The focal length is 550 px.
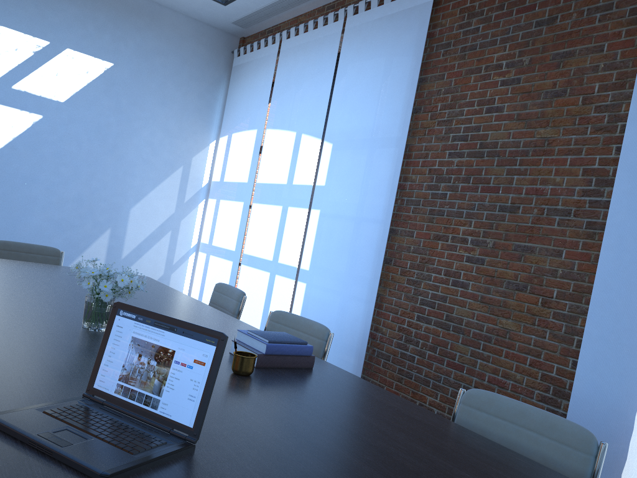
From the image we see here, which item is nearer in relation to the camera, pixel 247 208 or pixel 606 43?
pixel 606 43

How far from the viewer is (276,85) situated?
6.61 meters

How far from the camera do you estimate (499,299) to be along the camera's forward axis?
12.6ft

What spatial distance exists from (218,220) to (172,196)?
74cm

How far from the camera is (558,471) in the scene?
71.1 inches

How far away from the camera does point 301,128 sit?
6.04 m

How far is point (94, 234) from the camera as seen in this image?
7015 millimetres

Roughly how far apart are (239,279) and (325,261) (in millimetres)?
1700

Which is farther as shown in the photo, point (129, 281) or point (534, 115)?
point (534, 115)

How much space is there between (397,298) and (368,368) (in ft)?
2.24

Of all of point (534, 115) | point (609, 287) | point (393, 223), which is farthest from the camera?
point (393, 223)

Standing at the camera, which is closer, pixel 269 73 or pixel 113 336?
pixel 113 336

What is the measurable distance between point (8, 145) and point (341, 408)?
238 inches

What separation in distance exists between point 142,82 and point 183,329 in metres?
6.51

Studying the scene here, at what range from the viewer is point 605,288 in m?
3.19

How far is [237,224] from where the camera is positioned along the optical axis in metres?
6.94

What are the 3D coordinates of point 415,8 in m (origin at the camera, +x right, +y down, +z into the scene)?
(0.85, -2.20, 4.81)

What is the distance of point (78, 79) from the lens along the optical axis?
21.9 feet

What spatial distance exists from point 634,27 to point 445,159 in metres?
1.53

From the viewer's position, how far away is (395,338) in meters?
4.58

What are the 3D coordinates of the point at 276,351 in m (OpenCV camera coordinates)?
(-0.17, 0.37, 2.26)

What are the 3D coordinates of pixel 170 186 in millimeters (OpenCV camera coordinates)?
(-2017, -1014, 7495)

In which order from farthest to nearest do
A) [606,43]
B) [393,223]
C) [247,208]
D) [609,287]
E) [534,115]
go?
1. [247,208]
2. [393,223]
3. [534,115]
4. [606,43]
5. [609,287]
